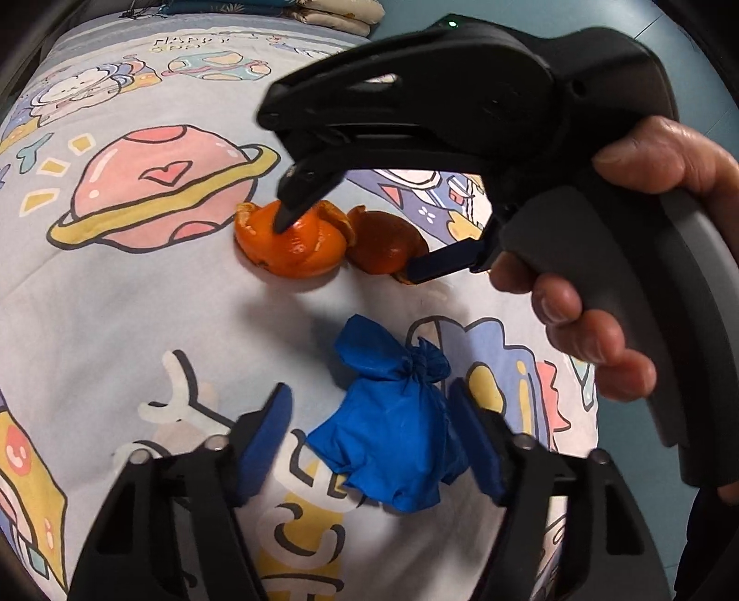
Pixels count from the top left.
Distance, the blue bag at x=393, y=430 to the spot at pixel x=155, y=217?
6.9 in
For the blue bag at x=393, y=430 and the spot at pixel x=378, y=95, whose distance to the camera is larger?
the blue bag at x=393, y=430
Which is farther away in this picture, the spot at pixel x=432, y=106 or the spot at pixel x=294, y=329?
the spot at pixel x=294, y=329
